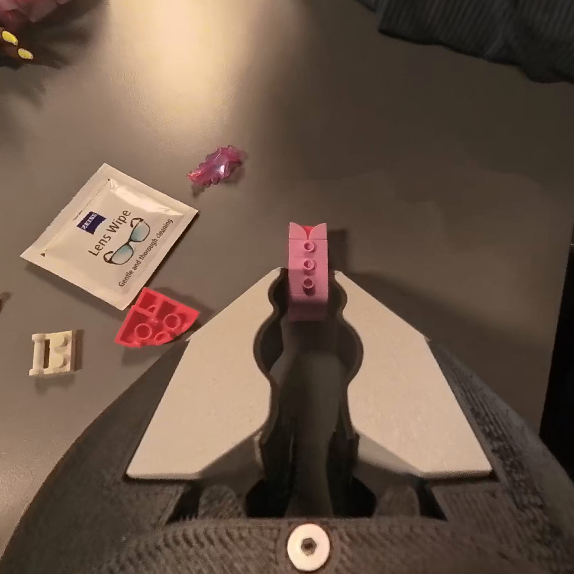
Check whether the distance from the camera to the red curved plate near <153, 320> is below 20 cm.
Yes
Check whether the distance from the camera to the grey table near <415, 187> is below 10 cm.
No
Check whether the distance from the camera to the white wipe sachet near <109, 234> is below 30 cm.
Yes
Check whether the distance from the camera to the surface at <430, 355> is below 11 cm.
Yes
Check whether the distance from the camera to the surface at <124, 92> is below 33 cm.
Yes
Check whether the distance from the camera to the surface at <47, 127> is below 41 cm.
Yes
